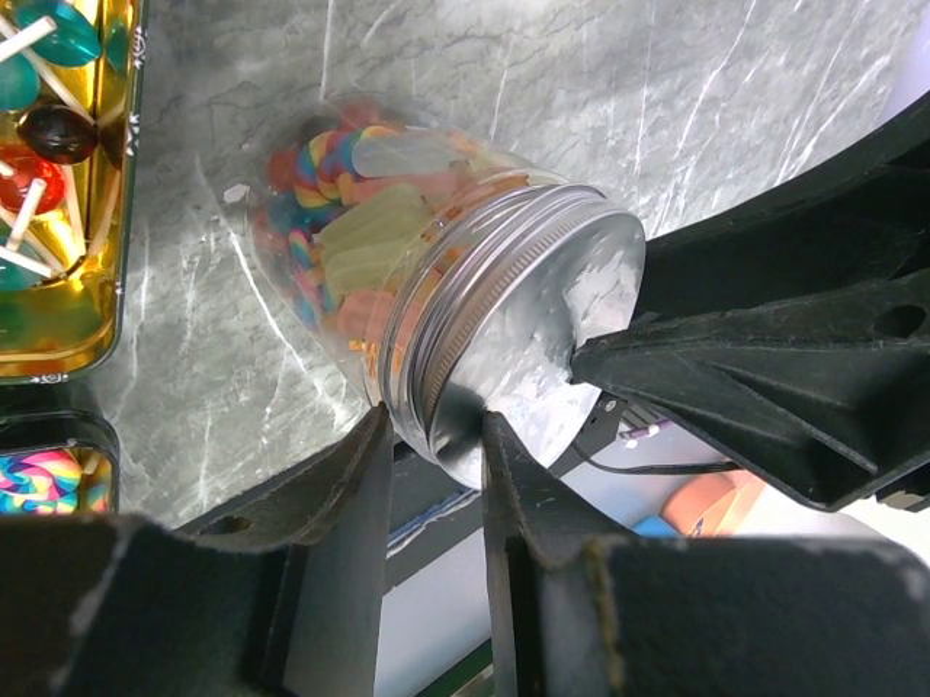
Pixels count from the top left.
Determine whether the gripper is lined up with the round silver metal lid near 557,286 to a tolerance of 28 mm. no
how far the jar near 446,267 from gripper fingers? 42 mm
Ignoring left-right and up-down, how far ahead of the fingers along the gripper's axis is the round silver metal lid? 16 mm
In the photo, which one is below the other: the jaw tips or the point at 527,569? the point at 527,569
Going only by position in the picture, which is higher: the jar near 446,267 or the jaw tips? the jar near 446,267
